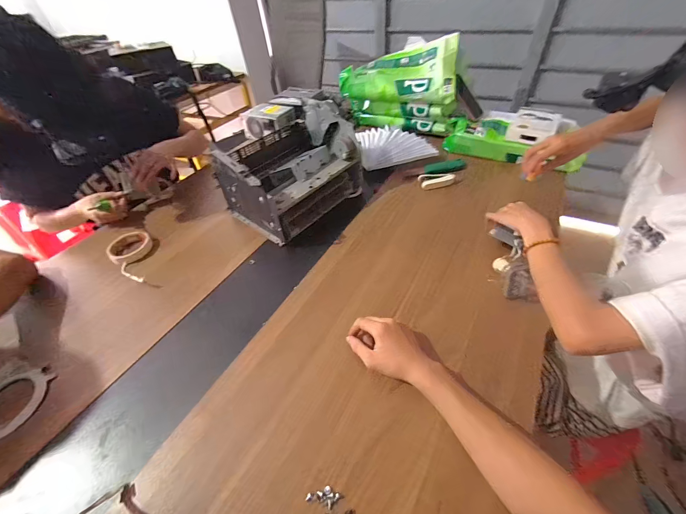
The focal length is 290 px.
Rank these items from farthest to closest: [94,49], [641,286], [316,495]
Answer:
[94,49], [641,286], [316,495]

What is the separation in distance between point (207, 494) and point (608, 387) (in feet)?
2.30

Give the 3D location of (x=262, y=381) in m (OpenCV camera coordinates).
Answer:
(-0.127, 0.198, 0.465)

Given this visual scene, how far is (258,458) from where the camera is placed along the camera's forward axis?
1.286ft

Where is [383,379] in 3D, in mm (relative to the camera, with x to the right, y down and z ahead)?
(61, 185, 441)

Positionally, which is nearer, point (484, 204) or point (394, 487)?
point (394, 487)

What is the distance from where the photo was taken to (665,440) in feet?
3.25

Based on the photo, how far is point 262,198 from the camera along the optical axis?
60.5cm

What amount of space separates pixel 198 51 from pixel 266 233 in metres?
2.23

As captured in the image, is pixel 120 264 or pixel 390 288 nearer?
pixel 390 288

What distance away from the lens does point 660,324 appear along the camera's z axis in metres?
0.34

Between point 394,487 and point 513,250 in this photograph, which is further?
point 513,250

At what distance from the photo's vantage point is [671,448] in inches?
38.35

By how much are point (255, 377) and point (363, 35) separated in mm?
2102

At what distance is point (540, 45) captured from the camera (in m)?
1.47

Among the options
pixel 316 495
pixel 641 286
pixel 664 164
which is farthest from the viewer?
pixel 664 164

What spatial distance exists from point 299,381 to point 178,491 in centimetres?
19.6

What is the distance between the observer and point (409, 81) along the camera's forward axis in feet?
3.13

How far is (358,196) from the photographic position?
2.606 ft

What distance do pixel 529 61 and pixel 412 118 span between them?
1042 millimetres

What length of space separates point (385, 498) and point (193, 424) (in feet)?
0.94

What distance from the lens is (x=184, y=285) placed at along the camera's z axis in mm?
687

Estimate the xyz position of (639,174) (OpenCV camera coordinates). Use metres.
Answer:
(0.642, -0.178, 0.634)
